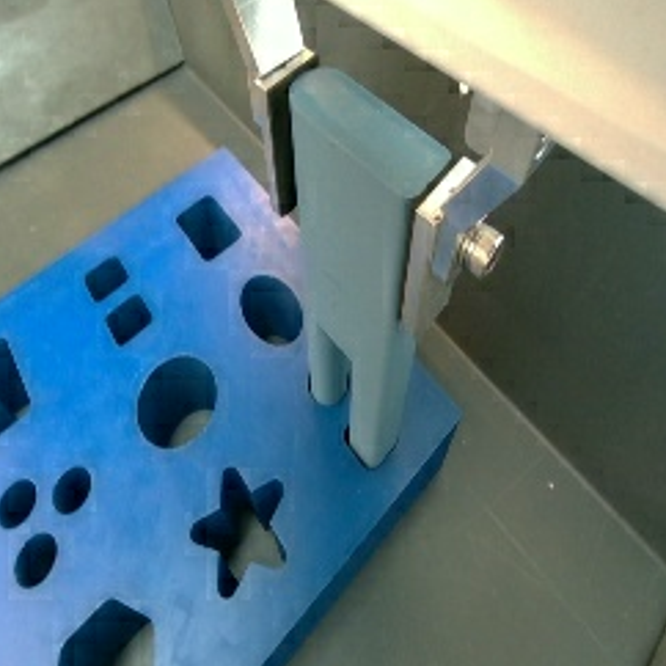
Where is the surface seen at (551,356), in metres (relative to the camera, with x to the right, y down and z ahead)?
(0.131, 0.011, 0.257)

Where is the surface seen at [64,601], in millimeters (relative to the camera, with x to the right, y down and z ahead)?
(-121, 91, 190)

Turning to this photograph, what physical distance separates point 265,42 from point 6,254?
13.09 inches

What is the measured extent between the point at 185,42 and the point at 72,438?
34.8 centimetres

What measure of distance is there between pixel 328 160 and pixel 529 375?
20.5 cm

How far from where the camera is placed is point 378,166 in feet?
0.358

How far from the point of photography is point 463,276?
0.287 meters

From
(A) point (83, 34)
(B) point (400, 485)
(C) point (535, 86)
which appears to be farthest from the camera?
(A) point (83, 34)

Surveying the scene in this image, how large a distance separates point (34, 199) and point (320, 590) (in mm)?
357

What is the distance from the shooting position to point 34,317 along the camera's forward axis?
258mm

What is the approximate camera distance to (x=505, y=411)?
0.286 meters

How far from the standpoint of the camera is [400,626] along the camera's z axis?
231 millimetres

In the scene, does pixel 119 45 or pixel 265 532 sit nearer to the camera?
pixel 265 532

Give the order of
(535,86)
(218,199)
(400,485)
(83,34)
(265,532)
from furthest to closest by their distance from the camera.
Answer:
(83,34)
(218,199)
(265,532)
(400,485)
(535,86)

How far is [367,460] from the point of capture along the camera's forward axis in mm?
211

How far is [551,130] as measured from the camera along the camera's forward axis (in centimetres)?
7.3

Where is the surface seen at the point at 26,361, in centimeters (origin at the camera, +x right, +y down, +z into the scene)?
(-17.7, 1.3, 24.5)

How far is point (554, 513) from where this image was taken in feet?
0.845

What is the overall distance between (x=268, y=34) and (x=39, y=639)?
0.206m

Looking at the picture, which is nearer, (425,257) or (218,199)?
(425,257)

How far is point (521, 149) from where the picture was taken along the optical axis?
0.090 metres

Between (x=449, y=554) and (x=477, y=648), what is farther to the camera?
(x=449, y=554)

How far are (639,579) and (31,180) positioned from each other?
510mm
